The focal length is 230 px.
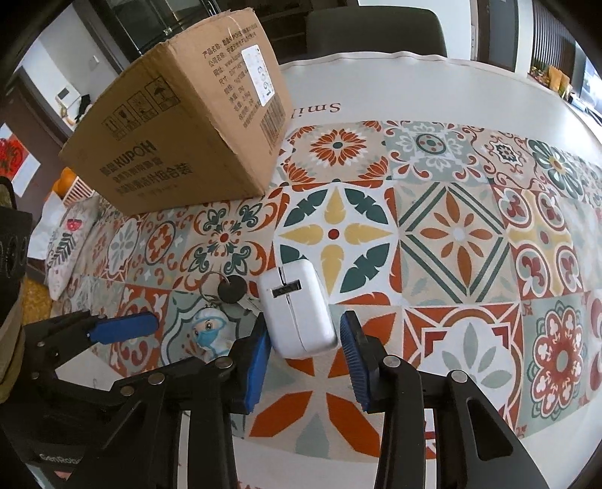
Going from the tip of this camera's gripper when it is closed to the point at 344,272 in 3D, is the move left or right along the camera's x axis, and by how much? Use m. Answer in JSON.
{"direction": "right", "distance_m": 0.025}

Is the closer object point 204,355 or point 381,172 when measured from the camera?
point 204,355

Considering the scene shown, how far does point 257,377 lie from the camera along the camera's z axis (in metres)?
0.08

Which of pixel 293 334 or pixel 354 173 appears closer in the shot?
pixel 293 334

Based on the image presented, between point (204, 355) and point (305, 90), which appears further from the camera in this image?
point (305, 90)

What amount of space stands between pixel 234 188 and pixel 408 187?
0.14 metres

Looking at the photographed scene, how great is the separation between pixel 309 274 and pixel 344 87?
295 millimetres

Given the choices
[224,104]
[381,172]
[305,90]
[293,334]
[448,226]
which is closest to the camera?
[293,334]

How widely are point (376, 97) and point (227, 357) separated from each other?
0.31 meters

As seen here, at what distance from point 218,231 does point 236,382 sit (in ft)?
0.49

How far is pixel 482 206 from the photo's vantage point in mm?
138

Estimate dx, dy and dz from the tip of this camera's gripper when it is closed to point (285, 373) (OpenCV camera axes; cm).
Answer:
(-1.3, 3.4, 0.1)

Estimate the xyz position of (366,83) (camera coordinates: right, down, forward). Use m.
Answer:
(0.088, -0.249, 0.251)

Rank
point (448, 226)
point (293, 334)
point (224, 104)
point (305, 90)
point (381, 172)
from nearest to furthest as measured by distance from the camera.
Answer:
point (293, 334) < point (224, 104) < point (448, 226) < point (381, 172) < point (305, 90)

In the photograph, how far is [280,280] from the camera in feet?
0.35

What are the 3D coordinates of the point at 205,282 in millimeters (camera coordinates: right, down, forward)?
(-80, 19, 173)

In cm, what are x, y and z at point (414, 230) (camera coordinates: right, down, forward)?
(7.6, -1.9, 14.6)

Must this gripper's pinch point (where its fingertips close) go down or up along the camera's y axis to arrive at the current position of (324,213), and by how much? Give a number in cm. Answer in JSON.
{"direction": "up", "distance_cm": 7.1}

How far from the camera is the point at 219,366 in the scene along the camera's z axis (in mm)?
74

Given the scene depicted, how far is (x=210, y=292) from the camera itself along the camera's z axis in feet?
0.55

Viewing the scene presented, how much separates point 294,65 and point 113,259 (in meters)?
0.47

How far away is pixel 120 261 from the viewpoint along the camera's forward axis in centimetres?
22.6

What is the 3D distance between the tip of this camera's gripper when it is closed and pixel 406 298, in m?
0.06

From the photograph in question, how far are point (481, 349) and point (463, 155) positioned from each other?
6.56 inches

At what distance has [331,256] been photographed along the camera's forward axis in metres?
0.15

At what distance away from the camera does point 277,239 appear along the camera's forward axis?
172mm

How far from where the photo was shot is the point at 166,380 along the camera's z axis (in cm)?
6.4
